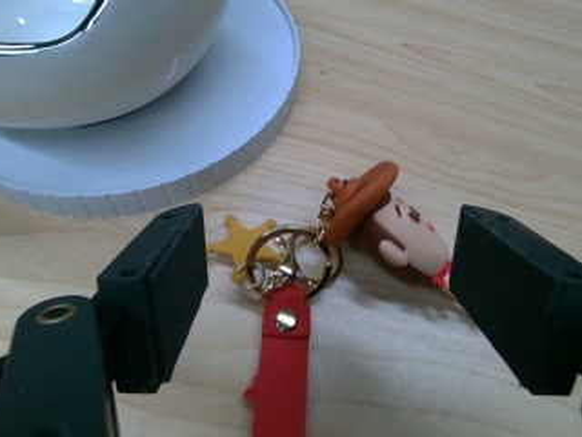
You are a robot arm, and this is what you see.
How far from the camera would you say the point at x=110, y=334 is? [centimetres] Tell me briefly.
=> Looks like 6.8 cm.
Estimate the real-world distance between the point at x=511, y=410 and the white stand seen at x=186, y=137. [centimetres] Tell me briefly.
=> 15.6 cm
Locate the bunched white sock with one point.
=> I don't see the bunched white sock anywhere in the frame.
